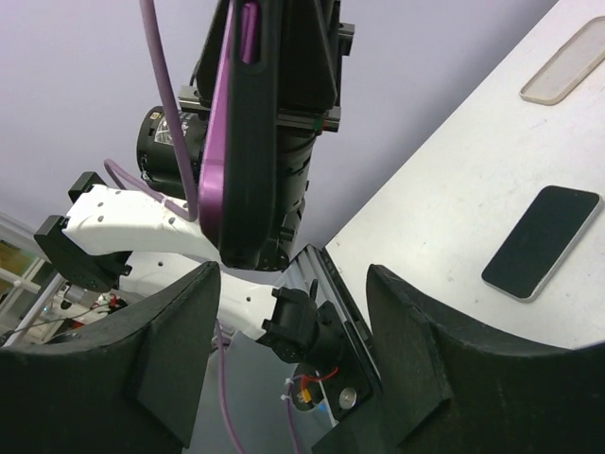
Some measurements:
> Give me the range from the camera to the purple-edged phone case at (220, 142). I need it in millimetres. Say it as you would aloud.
Eighty-five millimetres.
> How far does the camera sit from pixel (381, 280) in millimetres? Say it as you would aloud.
One hundred twenty-five millimetres.
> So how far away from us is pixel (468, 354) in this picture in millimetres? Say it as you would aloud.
Sixty-three millimetres.
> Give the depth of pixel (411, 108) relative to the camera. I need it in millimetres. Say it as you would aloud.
Seven hundred thirty-two millimetres.
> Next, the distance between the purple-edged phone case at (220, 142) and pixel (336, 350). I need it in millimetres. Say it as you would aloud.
Five hundred eight millimetres.
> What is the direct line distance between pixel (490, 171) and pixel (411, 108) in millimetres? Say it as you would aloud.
Two hundred forty-five millimetres.
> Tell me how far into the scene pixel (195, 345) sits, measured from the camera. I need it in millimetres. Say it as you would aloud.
One hundred fourteen millimetres.
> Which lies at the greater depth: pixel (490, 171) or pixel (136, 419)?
Pixel (490, 171).
